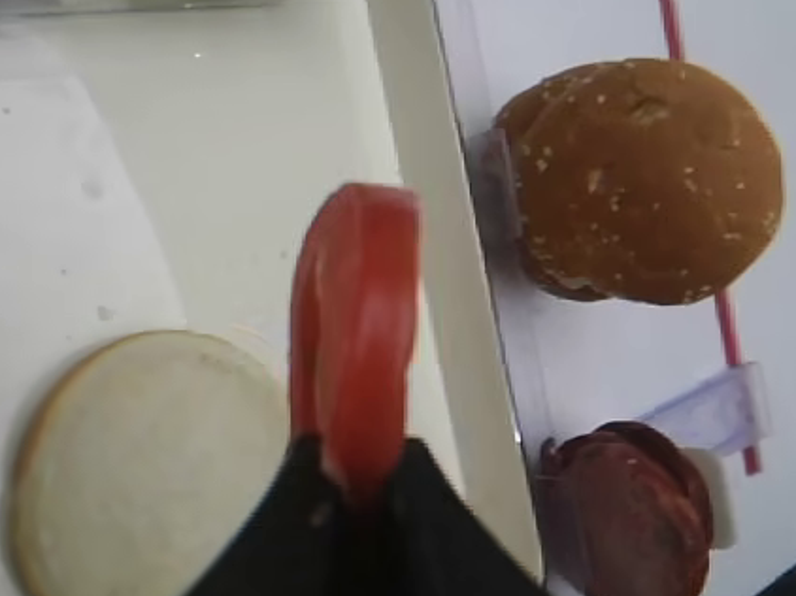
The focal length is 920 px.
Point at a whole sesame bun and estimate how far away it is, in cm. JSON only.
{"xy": [647, 163], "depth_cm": 29.9}
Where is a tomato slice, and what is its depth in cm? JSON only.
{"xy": [359, 263], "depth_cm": 10.7}
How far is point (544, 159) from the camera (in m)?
0.313
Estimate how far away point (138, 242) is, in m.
0.271
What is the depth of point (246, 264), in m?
0.292
